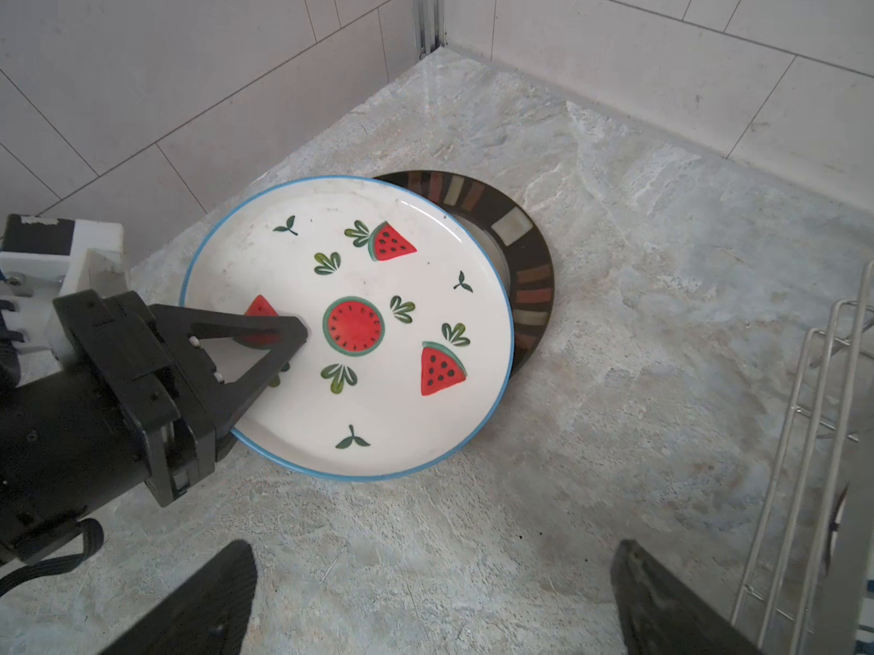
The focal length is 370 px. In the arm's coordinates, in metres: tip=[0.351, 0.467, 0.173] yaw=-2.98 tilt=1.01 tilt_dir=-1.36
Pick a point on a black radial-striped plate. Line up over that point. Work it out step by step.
Black radial-striped plate: at (488, 212)
Going straight down, the gripper lands at: (441, 576)
Gap right in the image ≈ 0.051 m
Gap up in the image ≈ 0.256 m
Image right, in the arm's axes = (cos(yaw), sin(yaw)) = (cos(-2.98), sin(-2.98)) = (-0.987, -0.161)
Image up, in the arm's axes = (-sin(yaw), cos(yaw)) = (0.161, -0.987)
Move = gap right * image right + gap up * image up = 0.051 * (-0.987, -0.161) + 0.256 * (0.161, -0.987) = (-0.009, -0.261) m
New position = tip + move = (0.351, 0.467) + (-0.009, -0.261) = (0.342, 0.206) m
Length of the move = sqrt((-0.009)^2 + (-0.261)^2) = 0.261 m
Lined up before the move (within 0.02 m)? 0.261 >= 0.02, so no
